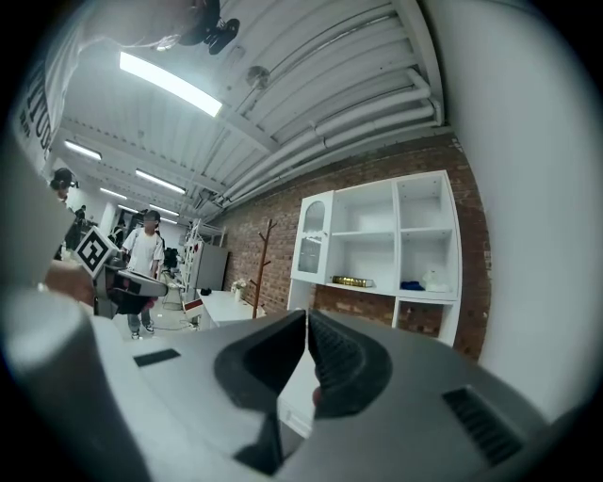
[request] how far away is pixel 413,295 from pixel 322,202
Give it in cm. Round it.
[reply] 80 cm
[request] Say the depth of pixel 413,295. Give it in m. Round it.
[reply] 0.54 m
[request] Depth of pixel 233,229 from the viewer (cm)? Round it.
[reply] 287 cm
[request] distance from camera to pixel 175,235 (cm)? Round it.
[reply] 495 cm
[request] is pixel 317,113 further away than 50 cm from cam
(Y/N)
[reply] Y
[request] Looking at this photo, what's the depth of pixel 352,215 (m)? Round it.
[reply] 1.10 m
